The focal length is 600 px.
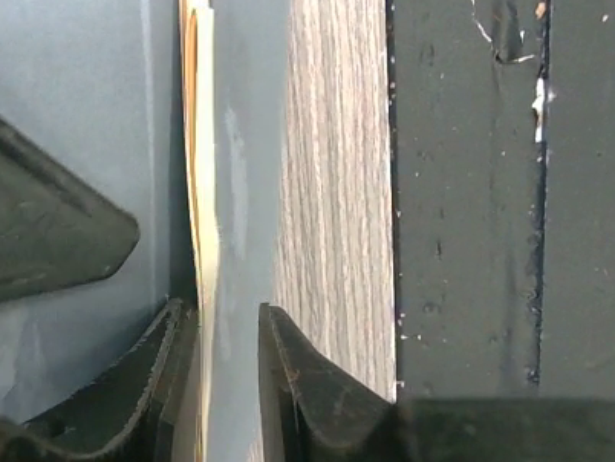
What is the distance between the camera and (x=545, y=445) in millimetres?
34

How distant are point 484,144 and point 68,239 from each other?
188 millimetres

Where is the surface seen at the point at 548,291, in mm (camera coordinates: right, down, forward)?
(101, 26, 265)

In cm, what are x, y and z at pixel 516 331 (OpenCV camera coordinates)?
(9.0, 4.3, 27.0)

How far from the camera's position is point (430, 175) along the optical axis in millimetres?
253

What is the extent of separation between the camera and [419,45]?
24.2 cm

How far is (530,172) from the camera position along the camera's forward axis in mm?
256

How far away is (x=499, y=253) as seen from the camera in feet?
0.862

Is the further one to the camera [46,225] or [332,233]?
[332,233]

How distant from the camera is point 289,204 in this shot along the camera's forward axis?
0.828 ft

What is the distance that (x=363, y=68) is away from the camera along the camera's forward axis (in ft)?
0.795

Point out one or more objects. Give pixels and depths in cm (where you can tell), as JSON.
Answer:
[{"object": "black base plate", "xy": [514, 175], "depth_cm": 25.5}, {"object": "envelope", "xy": [204, 159]}]

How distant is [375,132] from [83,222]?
160mm

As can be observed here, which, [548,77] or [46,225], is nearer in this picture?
[46,225]

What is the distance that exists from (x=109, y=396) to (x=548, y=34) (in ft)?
0.737

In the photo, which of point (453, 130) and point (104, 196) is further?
point (453, 130)

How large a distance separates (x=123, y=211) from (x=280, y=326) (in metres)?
0.039

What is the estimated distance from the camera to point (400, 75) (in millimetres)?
244
